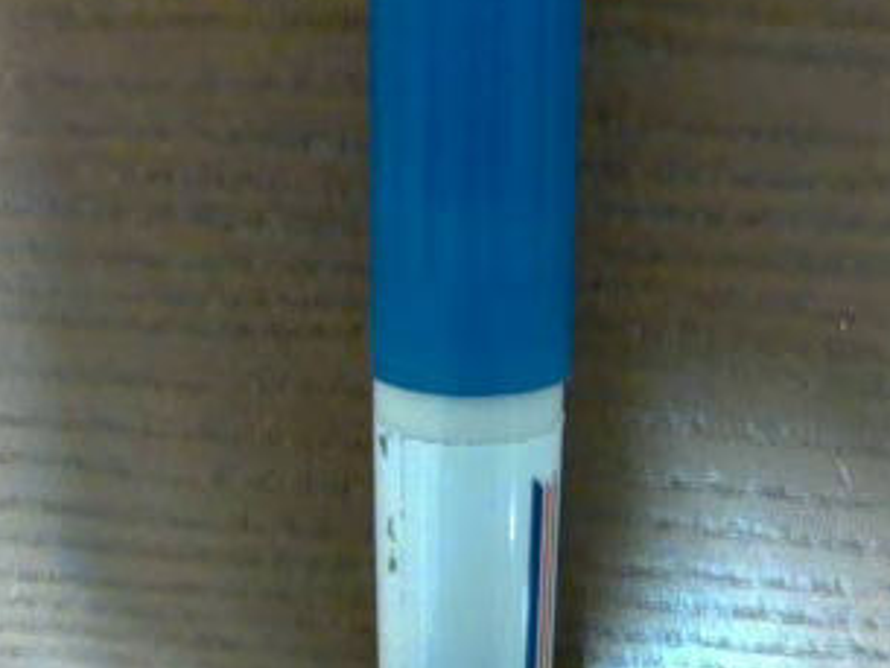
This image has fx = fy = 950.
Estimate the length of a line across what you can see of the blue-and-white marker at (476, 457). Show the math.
Real size ≈ 1.4 cm
Opposite edges: (377, 457), (558, 457)
Apparent size = 558 − 377 = 181 px
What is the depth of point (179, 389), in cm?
8.5
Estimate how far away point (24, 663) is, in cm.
9.6
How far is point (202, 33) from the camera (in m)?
0.07
